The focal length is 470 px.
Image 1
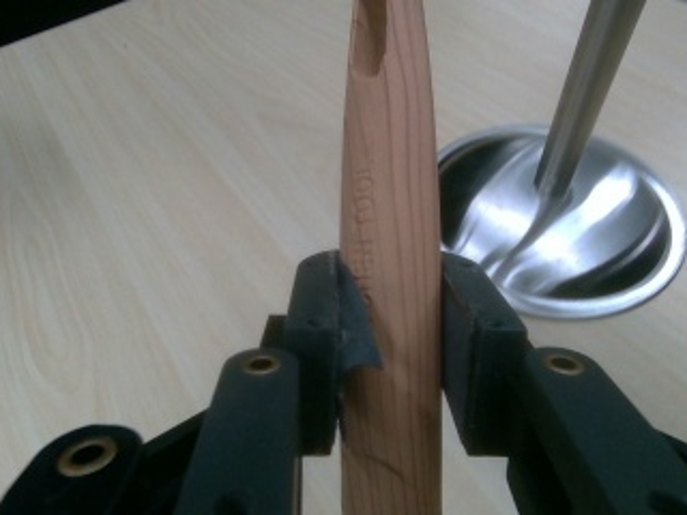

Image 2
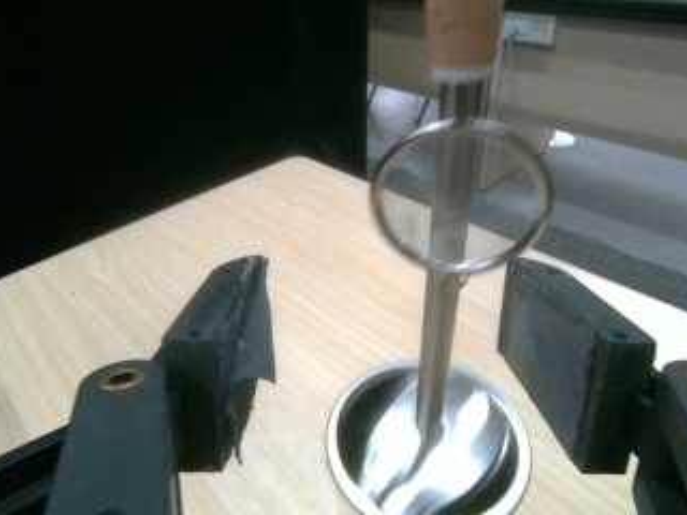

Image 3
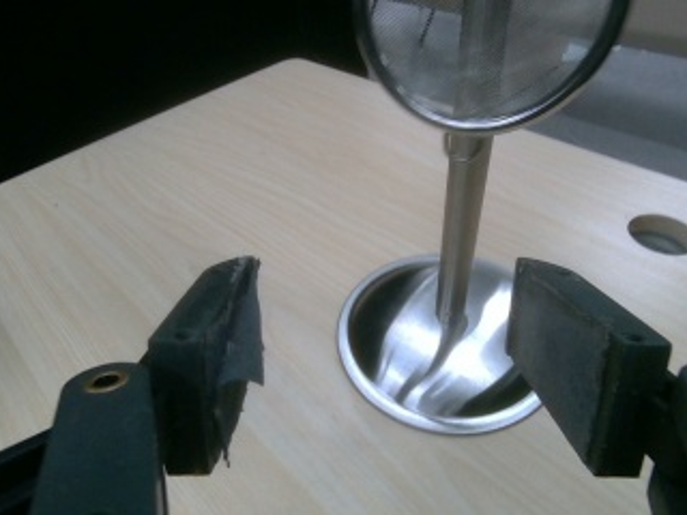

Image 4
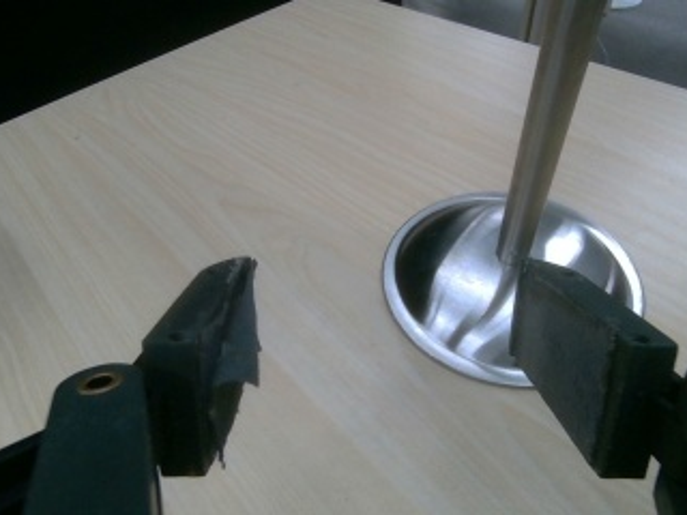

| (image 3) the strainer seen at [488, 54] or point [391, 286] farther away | point [391, 286] |
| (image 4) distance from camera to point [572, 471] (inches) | 8.1 |
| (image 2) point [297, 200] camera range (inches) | 25.0 |
